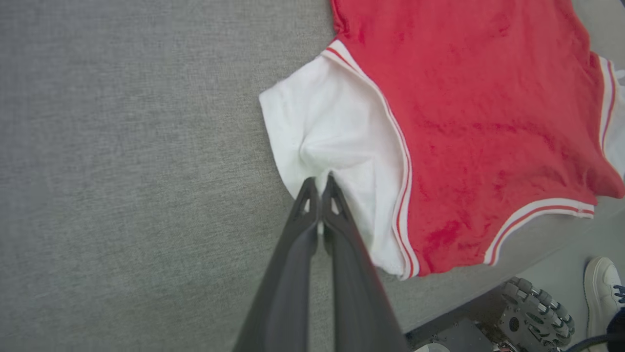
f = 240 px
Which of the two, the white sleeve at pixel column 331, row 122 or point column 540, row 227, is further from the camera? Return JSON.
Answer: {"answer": "point column 540, row 227"}
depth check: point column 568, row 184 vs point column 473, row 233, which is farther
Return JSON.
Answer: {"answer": "point column 568, row 184"}
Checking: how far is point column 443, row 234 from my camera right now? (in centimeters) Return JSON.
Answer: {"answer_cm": 17.1}
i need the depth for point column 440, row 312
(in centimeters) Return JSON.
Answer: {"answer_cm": 17.8}
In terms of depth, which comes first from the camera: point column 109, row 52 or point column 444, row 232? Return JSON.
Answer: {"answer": "point column 109, row 52"}
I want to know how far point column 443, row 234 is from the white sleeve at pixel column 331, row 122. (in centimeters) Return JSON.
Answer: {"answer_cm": 11.6}
